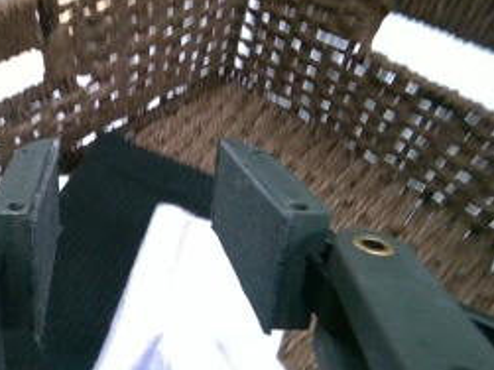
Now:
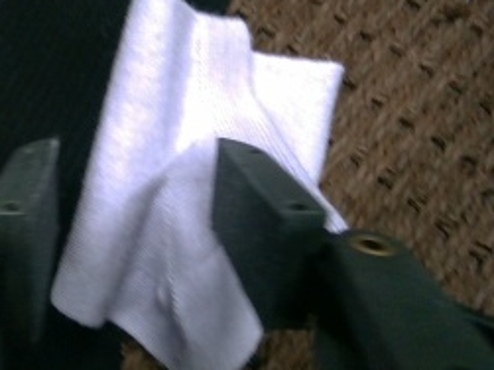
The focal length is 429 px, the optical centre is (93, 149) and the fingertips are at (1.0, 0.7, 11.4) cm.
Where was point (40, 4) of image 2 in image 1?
[95, 194]
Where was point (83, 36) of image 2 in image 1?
[121, 220]
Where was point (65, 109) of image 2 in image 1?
[103, 268]
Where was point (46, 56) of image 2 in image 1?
[94, 229]
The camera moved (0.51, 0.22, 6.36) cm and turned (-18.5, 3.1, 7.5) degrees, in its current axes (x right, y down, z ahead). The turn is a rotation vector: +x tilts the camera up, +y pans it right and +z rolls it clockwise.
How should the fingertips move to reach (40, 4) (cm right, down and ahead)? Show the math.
Match in image 1: (95, 194)
Lens distortion: small
Without the rotation = (95, 194) rotated by (18.5, -3.1, -7.5) degrees = (68, 55)
Parallax in y = 55 - 4 = 51 px
Pixels from centre = 55 - 149 = -94 px
Depth = (focal length × move down - pixels from centre × move ahead) / parallax = (429 × 0.22 - (-94) × 6.36) / 51 = (94.38 - (-597.84)) / 51 = 692.22 / 51 = 13.6 cm
Right of the camera = (x - centre x) × depth / focal length = (40 - 93) × 13.6 / 429 = -1.7 cm
Down from the camera = (y - centre y) × depth / focal length = (4 - 149) × 13.6 / 429 = -4.6 cm
From the fingertips = (right, down, depth) - fingertips = (-1.7, -4.6, 13.6) - (1.0, 0.7, 11.4) = (-2.7, -5.3, 2.2) cm
Between the fingers? no
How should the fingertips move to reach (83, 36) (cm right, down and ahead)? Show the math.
Match in image 1: (121, 220)
Lens distortion: small
Without the rotation = (121, 220) rotated by (18.5, -3.1, -7.5) degrees = (97, 78)
Parallax in y = 78 - 36 = 42 px
Pixels from centre = 78 - 149 = -71 px
Depth = (focal length × move down - pixels from centre × move ahead) / parallax = (429 × 0.22 - (-71) × 6.36) / 42 = (94.38 - (-451.56)) / 42 = 545.94 / 42 = 13.0 cm
Right of the camera = (x - centre x) × depth / focal length = (83 - 93) × 13.0 / 429 = -0.3 cm
Down from the camera = (y - centre y) × depth / focal length = (36 - 149) × 13.0 / 429 = -3.4 cm
From the fingertips = (right, down, depth) - fingertips = (-0.3, -3.4, 13.0) - (1.0, 0.7, 11.4) = (-1.3, -4.1, 1.6) cm
Between the fingers? no
